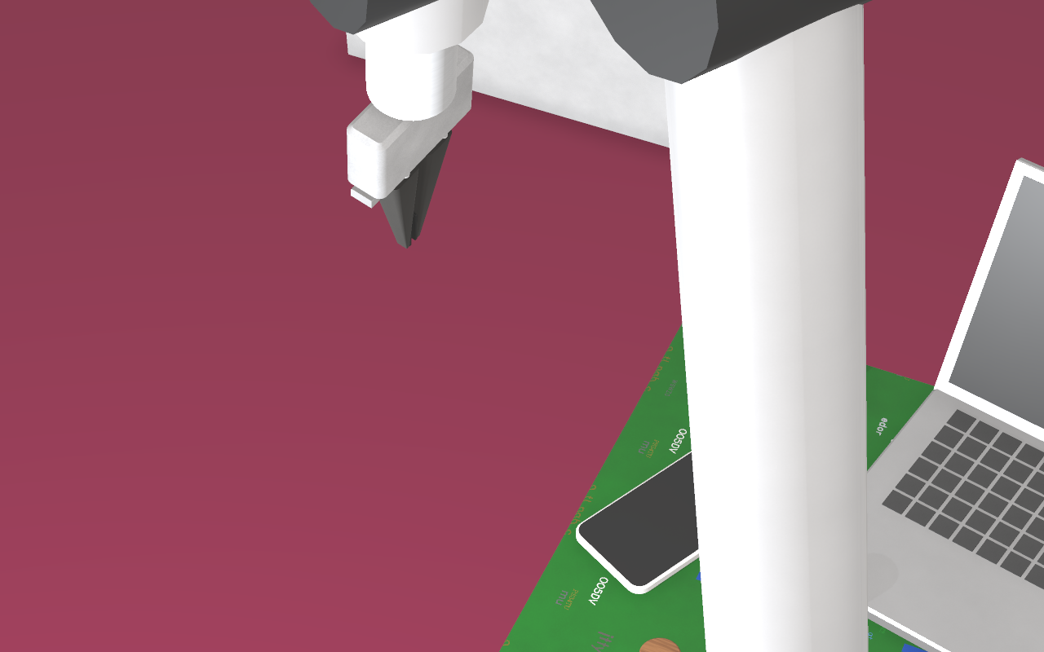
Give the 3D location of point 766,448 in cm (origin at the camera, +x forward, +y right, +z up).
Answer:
(91.9, 10.1, -5.1)

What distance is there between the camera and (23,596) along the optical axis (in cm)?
235.0

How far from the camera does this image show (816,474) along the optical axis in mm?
931

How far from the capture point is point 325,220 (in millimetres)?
2738

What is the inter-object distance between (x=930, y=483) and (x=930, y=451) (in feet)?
0.10

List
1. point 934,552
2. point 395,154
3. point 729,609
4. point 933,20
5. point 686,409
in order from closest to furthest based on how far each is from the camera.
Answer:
point 729,609, point 395,154, point 934,552, point 686,409, point 933,20

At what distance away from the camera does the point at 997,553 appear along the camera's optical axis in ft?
5.13

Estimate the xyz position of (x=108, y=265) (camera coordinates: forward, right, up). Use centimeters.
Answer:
(268.9, -50.1, 7.4)

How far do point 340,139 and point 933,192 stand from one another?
751 mm

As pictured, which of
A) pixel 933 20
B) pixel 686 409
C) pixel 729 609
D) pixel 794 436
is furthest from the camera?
pixel 933 20

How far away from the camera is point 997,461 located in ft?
5.32

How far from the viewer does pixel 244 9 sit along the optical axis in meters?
3.02

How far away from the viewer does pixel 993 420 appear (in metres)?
1.65

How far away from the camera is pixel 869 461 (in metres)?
1.64

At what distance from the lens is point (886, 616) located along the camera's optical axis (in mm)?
1529

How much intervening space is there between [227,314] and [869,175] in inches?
32.15

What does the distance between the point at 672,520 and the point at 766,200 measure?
2.544ft

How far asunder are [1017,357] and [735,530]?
2.381ft

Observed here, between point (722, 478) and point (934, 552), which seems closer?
point (722, 478)

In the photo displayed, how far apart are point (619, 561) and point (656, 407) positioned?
0.16m

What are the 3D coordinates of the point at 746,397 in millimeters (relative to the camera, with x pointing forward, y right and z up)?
(906, 92, -29)

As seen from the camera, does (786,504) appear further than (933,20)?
No

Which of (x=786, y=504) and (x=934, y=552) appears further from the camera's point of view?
(x=934, y=552)
